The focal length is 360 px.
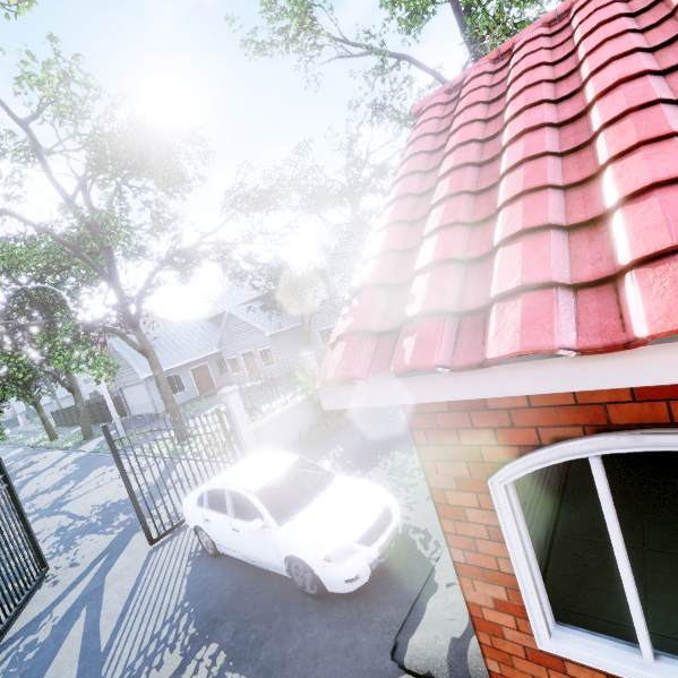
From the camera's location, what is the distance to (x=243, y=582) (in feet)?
19.3

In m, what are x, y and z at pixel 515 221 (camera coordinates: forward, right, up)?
(2.10, 1.02, 0.68)

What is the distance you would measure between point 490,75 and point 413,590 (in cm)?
618

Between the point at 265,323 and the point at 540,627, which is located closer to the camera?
the point at 540,627

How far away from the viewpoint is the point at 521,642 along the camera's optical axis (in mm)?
2695

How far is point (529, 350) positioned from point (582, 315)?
11.7 inches

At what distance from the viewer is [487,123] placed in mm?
3299

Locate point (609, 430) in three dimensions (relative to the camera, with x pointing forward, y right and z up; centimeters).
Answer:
(198, 147, -50)

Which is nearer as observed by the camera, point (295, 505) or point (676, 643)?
point (676, 643)

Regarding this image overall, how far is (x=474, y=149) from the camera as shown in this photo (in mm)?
3049

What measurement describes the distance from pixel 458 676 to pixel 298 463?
6.92 meters

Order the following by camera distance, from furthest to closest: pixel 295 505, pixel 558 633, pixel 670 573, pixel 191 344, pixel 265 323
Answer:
pixel 191 344
pixel 265 323
pixel 295 505
pixel 670 573
pixel 558 633

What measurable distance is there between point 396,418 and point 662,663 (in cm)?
876

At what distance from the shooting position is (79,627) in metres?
6.08

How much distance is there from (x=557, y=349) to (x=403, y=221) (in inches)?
75.8

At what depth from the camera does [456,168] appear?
118 inches

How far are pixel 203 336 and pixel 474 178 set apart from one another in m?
29.9

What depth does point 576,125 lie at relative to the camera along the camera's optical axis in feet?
8.06

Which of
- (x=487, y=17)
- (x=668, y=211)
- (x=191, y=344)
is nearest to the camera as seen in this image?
(x=668, y=211)

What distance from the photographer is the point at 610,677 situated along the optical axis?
92.7 inches

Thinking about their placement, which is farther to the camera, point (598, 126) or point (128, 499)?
point (128, 499)

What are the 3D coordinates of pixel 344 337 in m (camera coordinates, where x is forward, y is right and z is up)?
(2.53, 0.04, 0.01)

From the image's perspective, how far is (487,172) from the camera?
9.18 ft
